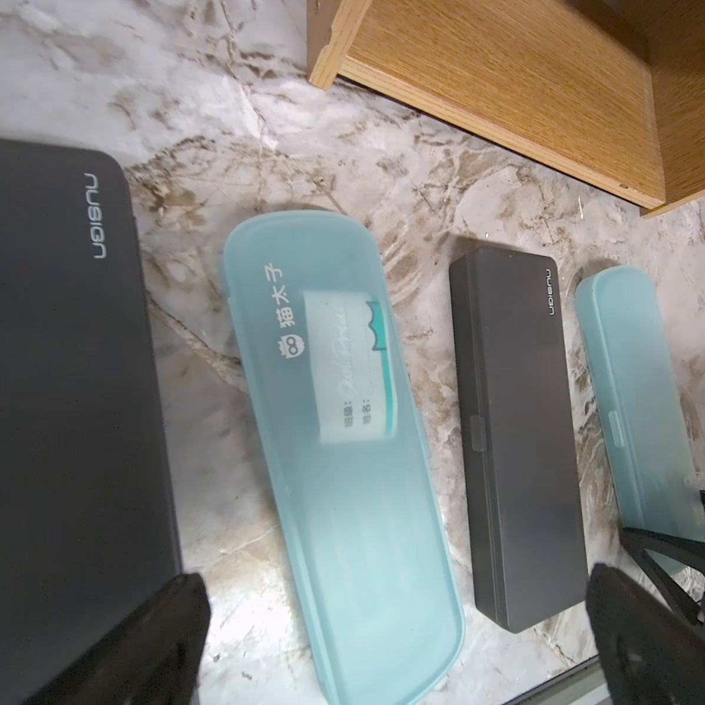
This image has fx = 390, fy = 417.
[request] How far ahead of the fingertips, in the direction they point, is the teal case at (x=340, y=424)? Answer in cm. Reply in plain English.
[reply] Depth-wise, along the approach, the teal case at (x=340, y=424) lies in front of the fingers by 8.2 centimetres.
[request] how much do we shift the wrist sideways to center the fingers on the teal case at (x=340, y=424)
Answer in cm. Reply in plain English.
[reply] To be in line with the teal case at (x=340, y=424), the fingertips should slide 2.5 centimetres to the left.
